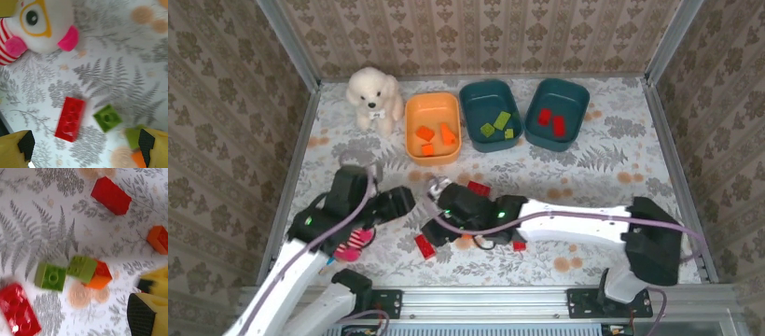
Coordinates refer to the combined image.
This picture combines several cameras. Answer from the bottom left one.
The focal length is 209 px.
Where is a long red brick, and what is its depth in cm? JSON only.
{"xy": [17, 313], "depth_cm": 23.4}
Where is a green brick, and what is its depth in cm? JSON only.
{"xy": [50, 276], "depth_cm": 25.9}
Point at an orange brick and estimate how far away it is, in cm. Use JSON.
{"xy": [161, 239], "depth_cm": 36.6}
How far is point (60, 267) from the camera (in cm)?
26.2
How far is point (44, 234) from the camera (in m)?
0.280
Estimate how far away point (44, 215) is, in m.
0.283
